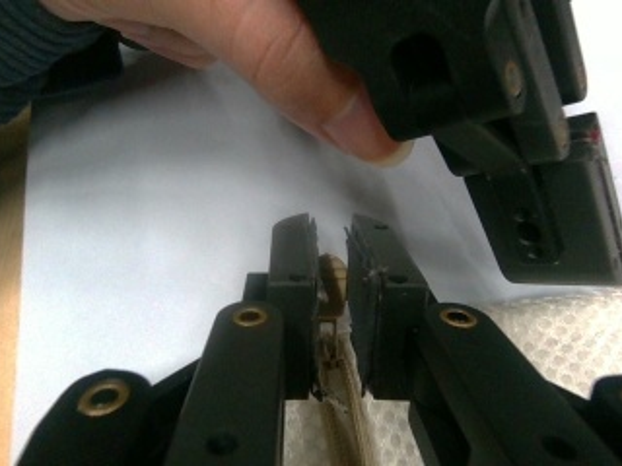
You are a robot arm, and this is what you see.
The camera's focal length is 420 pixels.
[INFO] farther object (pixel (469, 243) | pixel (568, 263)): pixel (469, 243)
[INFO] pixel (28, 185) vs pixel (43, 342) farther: pixel (28, 185)
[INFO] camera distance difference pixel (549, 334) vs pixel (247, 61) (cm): 5
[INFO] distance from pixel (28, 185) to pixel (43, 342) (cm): 6
